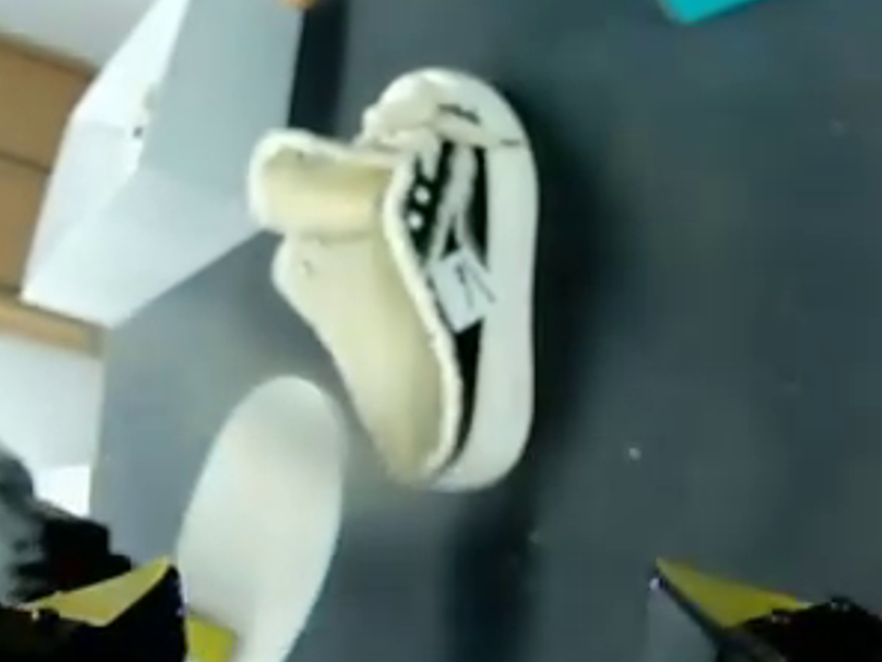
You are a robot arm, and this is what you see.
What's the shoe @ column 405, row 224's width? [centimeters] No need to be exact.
13 cm
